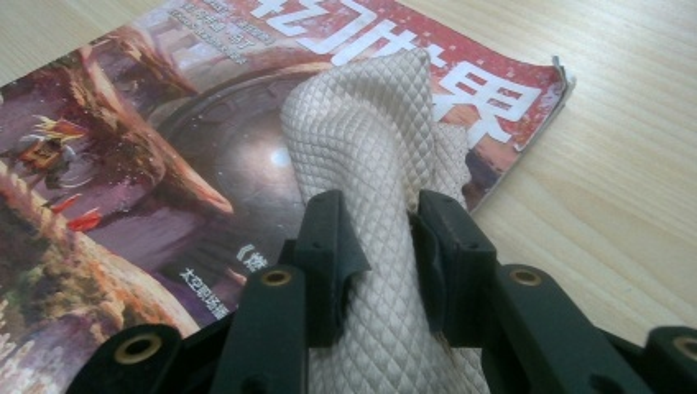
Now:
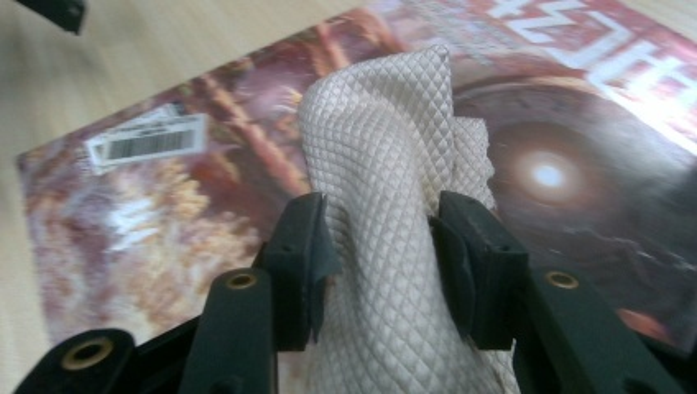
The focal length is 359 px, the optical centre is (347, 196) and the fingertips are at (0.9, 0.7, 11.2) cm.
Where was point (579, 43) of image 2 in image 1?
[330, 30]
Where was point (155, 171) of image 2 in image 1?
out of view
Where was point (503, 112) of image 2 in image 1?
[250, 105]
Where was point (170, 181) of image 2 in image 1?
out of view
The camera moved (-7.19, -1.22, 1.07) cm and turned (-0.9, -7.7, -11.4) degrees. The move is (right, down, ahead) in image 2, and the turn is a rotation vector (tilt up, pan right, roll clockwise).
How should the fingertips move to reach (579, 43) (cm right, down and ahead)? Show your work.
In image 1: (330, 30)
Lens distortion: small
Without the rotation = (330, 30) rotated by (0.9, 7.7, 11.4) degrees = (412, 26)
Shift in x = 412 - 579 = -167 px
Pixels from centre = 412 - 347 = 65 px
Depth = (focal length * move right - pixels from centre * move ahead) / shift = (359 * (-7.19) - 65 * 1.07) / (-167) = (-2581.21 - 69.55) / (-167) = -2650.76 / (-167) = 15.9 cm
Right of the camera ~ 10.4 cm
Down from the camera ~ -6.9 cm
From the fingertips = (right, down, depth) - fingertips = (10.4, -6.9, 15.9) - (0.9, 0.7, 11.2) = (9.5, -7.6, 4.7) cm
Between the fingers? no
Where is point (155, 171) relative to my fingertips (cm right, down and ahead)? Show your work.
In image 1: out of view, so can't triangulate
Estimated depth ~ 13.1 cm
Right of the camera = (x - centre x) * depth / focal length = (155 - 347) * 13.1 / 359 = -7.0 cm
Down from the camera = (y - centre y) * depth / focal length = (171 - 196) * 13.1 / 359 = -0.9 cm
From the fingertips = (right, down, depth) - fingertips = (-7.0, -0.9, 13.1) - (0.9, 0.7, 11.2) = (-7.9, -1.6, 1.9) cm
Between the fingers? no
